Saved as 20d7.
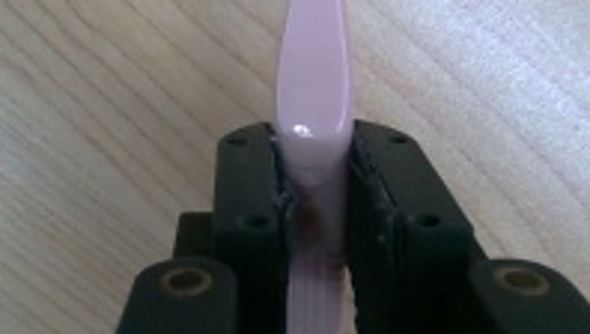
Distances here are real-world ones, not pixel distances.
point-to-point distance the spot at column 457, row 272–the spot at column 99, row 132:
9.6 centimetres
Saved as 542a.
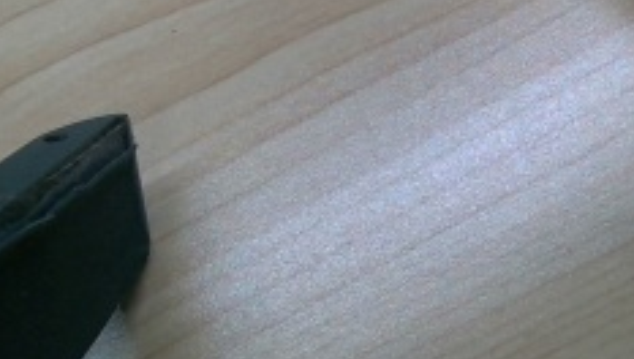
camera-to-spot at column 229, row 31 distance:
11.5 centimetres
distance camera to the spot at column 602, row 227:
9.5 centimetres
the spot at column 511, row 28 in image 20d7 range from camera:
14.1 centimetres
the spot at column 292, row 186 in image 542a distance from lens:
10.4 centimetres
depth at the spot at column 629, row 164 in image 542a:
9.8 centimetres
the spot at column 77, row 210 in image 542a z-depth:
7.4 centimetres
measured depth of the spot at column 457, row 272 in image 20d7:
7.7 centimetres
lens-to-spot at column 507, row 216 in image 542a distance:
9.8 centimetres
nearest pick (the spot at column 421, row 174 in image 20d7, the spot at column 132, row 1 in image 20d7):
The spot at column 421, row 174 in image 20d7
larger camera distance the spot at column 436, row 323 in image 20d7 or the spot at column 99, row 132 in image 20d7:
The spot at column 99, row 132 in image 20d7
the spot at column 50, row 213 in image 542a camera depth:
6.9 centimetres
